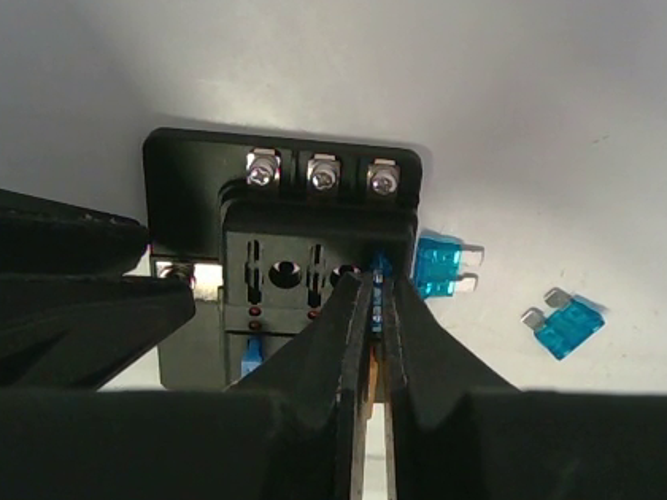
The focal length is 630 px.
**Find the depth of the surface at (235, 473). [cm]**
3.3 cm

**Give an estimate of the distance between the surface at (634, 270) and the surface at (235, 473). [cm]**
16.7 cm

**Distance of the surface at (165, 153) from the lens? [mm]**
157 mm

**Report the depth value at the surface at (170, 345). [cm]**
19.0 cm

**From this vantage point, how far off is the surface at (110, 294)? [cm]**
13.6 cm

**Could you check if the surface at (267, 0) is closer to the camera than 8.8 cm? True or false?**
false

